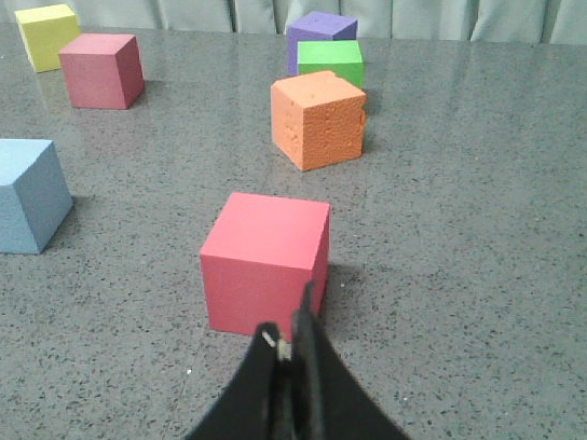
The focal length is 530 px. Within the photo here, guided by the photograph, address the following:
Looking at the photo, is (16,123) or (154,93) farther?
(154,93)

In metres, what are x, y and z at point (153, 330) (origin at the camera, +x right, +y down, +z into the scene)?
(-0.083, 0.066, 0.316)

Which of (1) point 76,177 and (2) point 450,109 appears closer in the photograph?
(1) point 76,177

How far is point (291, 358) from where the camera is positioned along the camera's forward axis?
0.100m

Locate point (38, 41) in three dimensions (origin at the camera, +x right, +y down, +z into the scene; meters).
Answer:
(-0.304, -0.212, 0.628)

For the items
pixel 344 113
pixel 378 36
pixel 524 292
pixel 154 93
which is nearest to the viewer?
pixel 524 292

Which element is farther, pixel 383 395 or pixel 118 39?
pixel 118 39

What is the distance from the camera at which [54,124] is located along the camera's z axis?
21.05 inches

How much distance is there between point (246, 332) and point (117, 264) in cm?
11.3

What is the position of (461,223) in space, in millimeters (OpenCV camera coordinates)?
(124, 3, 397)

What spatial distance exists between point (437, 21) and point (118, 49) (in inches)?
16.62

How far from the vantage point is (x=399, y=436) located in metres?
0.073

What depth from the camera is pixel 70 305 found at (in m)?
0.333

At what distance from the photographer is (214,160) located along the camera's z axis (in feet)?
1.561

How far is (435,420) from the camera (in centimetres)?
26.9

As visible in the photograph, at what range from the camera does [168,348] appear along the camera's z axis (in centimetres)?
30.5

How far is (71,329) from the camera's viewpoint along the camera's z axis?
1.042 feet

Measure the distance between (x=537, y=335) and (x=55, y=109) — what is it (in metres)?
0.502

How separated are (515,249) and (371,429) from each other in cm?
33.1

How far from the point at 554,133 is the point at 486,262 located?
21.6 centimetres

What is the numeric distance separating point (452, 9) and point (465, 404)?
58.1cm

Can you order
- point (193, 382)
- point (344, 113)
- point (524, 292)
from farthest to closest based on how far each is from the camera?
1. point (344, 113)
2. point (524, 292)
3. point (193, 382)

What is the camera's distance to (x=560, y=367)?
0.294m
